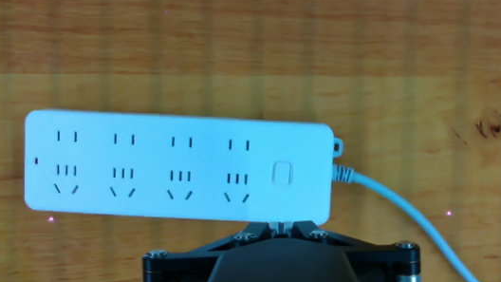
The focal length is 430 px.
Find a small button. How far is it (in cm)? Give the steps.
Pixel: (281, 175)
Endpoints: (282, 160), (282, 185)
Apparent size = 185 - 160 = 25 px
True size ≈ 1.8 cm
Depth = focal length × true size / apparent size = 430 × 1.8 / 25 = 31.0 cm
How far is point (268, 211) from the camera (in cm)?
31.3
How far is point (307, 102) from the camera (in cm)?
33.5
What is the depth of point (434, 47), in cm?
33.1
